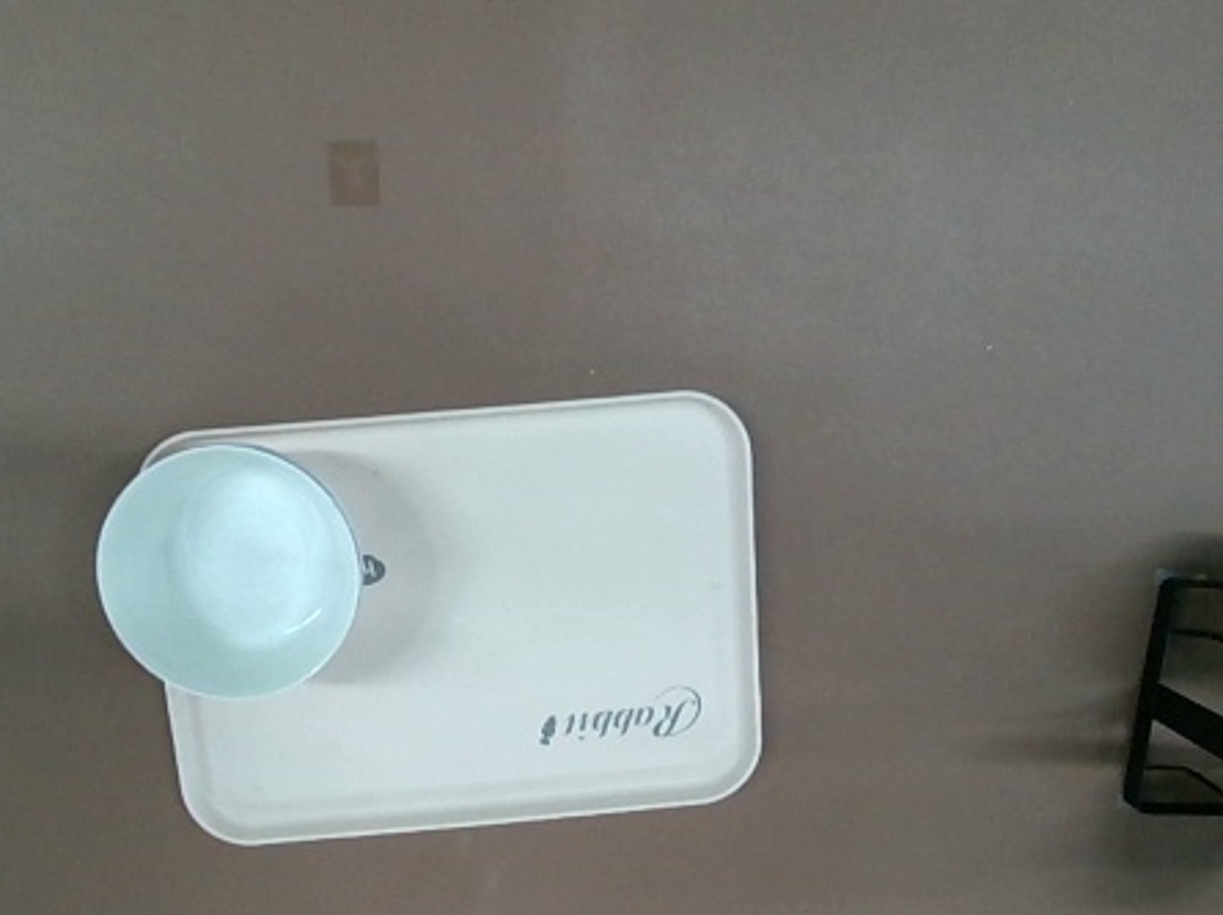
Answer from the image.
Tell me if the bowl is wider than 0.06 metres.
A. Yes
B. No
A
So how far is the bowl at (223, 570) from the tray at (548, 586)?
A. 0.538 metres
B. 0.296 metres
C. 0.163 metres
C
